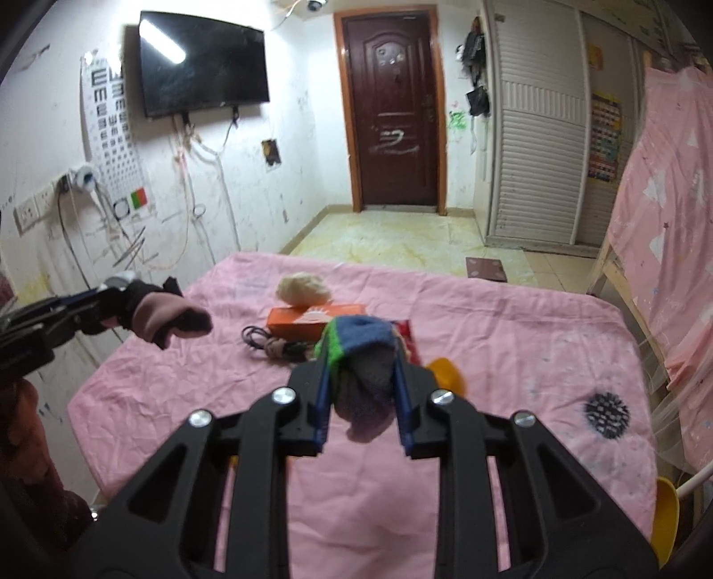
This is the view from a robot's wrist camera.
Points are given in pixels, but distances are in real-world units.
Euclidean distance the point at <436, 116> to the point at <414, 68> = 0.507 metres
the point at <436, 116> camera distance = 2.101 metres
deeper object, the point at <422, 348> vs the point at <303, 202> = The point at <303, 202>
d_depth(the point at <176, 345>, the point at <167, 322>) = 0.127 metres
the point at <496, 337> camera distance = 0.233 metres
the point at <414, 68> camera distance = 1.883 metres
